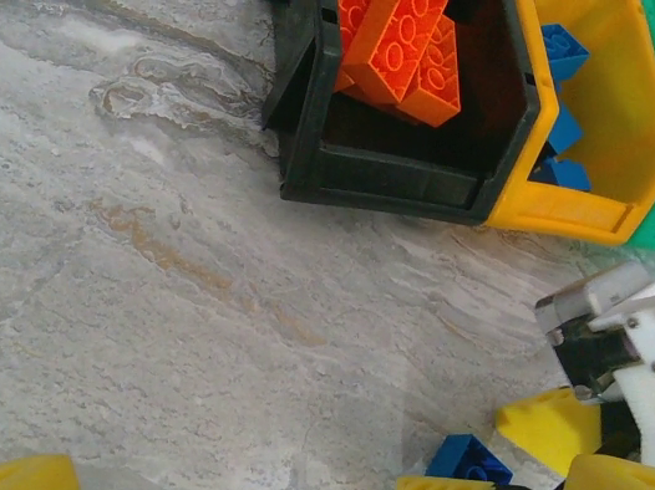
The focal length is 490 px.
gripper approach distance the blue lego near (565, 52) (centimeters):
28
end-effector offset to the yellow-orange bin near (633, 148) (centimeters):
20 to the right, 3 up, 25 forward
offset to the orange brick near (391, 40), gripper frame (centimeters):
4 to the right, 8 up, 21 forward
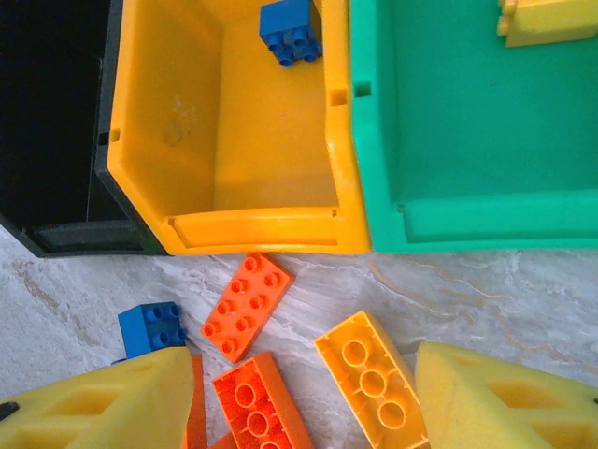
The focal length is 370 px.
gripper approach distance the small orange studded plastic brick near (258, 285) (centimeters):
11
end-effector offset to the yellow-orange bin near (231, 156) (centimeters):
5 to the left, 1 up, 17 forward
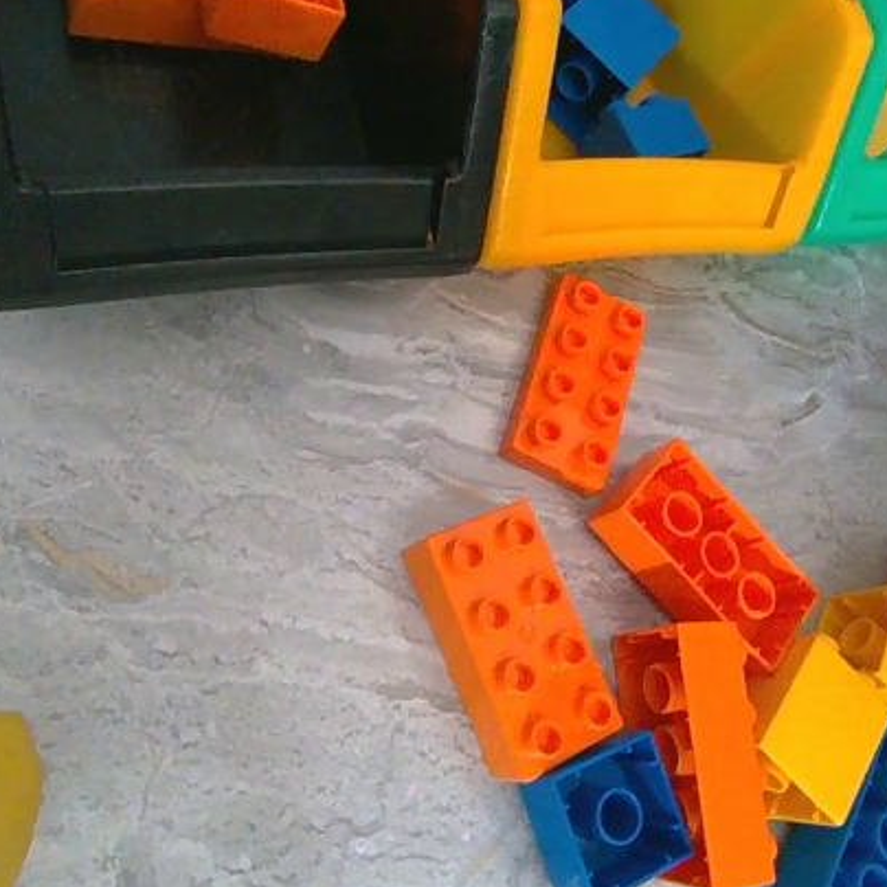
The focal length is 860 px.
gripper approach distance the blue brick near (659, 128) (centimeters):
21
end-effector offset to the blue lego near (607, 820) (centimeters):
4 to the right, 11 down, 8 forward
